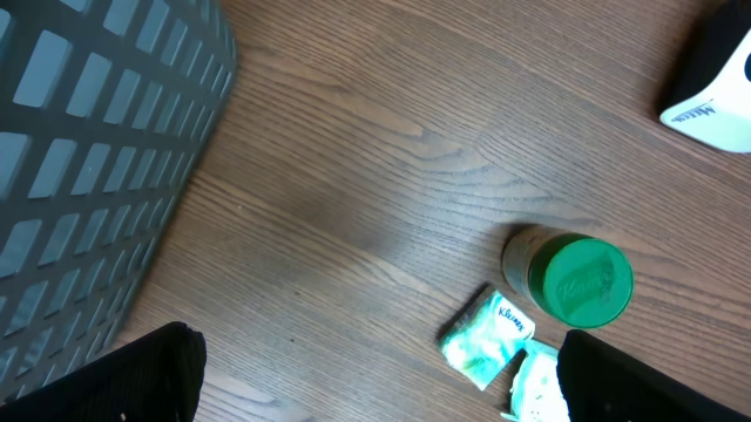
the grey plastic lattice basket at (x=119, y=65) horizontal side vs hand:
left
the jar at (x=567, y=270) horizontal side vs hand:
right
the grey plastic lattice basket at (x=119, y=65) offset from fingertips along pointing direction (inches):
4
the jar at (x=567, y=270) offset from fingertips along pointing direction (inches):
6
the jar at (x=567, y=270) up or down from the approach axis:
down
